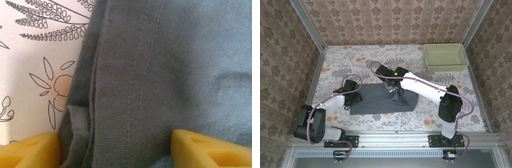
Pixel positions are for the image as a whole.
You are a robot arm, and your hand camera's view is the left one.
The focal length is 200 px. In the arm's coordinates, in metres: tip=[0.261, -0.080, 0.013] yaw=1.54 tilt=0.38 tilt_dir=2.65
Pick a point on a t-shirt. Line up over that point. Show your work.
T-shirt: pixel (193, 34)
Going straight down, the gripper lands at: (115, 139)
Error right in the image: about 0.039 m
Error up in the image: about 0.047 m
Image right, in the arm's axes = (cos(yaw), sin(yaw)) = (cos(1.54), sin(1.54)) = (0.031, 1.000)
Image up, in the arm's axes = (-sin(yaw), cos(yaw)) = (-1.000, 0.031)
Move = error right * image right + error up * image up = 0.039 * (0.031, 1.000) + 0.047 * (-1.000, 0.031) = (-0.046, 0.040) m
New position = tip + move = (0.261, -0.080) + (-0.046, 0.040) = (0.215, -0.040) m
Distance to move = sqrt((-0.046)^2 + 0.040^2) = 0.061 m
Lined up already (within 0.02 m)? 0.061 >= 0.02, so no
